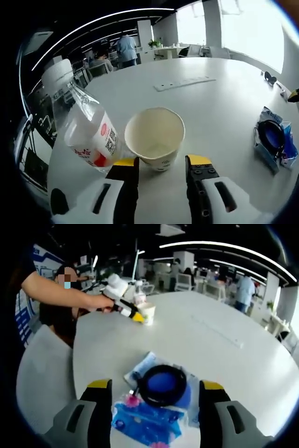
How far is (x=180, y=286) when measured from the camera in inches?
97.90

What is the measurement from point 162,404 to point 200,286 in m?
3.73

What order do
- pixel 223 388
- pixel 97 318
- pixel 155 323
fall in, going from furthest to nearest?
pixel 97 318
pixel 155 323
pixel 223 388

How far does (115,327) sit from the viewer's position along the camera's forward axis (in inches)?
16.09

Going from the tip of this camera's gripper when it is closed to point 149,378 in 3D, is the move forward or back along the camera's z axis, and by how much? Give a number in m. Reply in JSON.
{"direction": "forward", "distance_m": 0.088}

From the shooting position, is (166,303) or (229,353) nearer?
(229,353)

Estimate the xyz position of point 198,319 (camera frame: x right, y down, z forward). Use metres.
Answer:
(0.228, -0.092, 0.465)

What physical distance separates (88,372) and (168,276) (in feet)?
14.08

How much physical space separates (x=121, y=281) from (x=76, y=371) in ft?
1.04

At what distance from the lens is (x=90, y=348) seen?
311 mm

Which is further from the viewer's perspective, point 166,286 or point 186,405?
point 166,286

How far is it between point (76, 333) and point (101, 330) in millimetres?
151

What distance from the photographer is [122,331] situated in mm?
388

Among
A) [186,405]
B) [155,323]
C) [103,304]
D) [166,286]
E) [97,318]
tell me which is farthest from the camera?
[166,286]

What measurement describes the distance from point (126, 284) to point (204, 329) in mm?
356

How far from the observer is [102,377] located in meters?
0.23

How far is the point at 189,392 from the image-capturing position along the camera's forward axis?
0.617ft

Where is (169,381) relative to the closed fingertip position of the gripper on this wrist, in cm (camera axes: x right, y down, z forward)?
(2.3, 4.5, 8.4)

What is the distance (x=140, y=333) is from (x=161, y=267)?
4587 millimetres

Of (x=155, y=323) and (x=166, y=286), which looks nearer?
(x=155, y=323)

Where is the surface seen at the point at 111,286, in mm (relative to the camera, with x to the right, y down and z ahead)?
(-132, -157, 254)

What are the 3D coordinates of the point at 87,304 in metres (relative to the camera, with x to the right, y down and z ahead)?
(-0.214, -0.105, 0.257)

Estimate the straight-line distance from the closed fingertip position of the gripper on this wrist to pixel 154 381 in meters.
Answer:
0.10

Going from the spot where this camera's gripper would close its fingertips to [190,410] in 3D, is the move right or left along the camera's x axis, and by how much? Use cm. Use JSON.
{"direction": "right", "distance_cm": 6.5}

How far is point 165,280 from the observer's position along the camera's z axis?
3734 millimetres

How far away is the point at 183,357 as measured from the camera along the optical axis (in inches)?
11.16

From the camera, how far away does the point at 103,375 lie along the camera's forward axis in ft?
0.76
